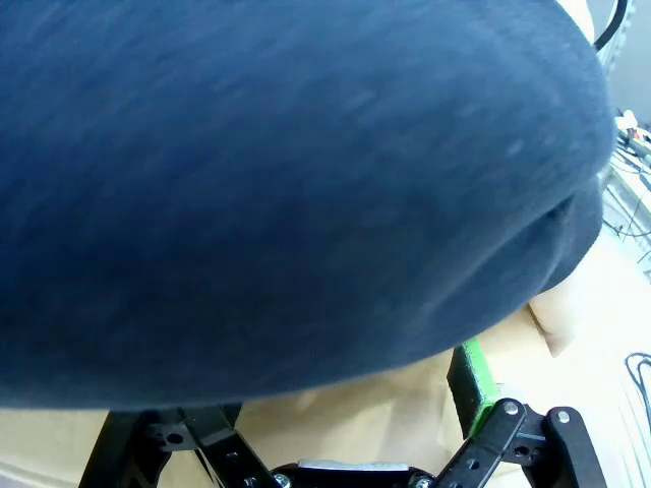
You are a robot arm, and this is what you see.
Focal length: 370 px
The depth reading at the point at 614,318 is 493 millimetres.
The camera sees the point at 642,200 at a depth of 611 millimetres.
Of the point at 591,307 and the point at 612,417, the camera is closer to the point at 612,417.
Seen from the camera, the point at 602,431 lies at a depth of 351 millimetres.
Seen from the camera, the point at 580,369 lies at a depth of 422 millimetres.
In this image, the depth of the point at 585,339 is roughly 461 millimetres.
